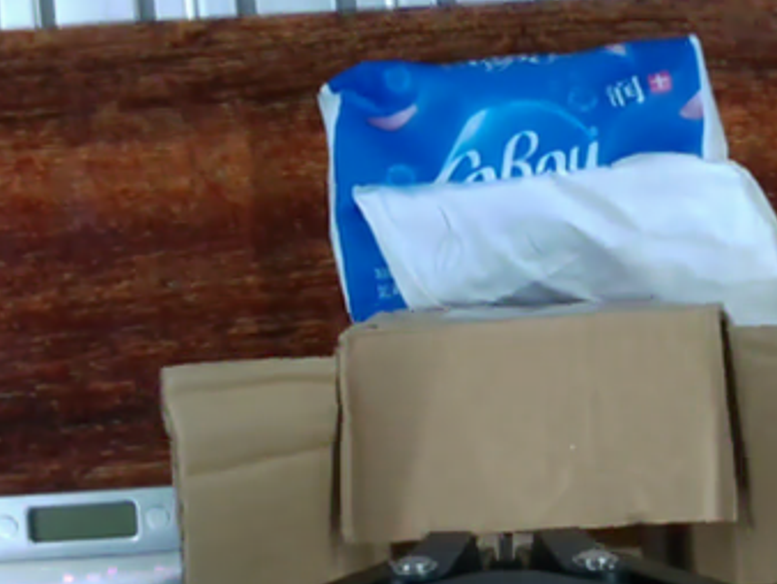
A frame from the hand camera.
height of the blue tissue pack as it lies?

Its top is 5.2 cm up.

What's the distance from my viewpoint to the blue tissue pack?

It's about 37.8 cm away.

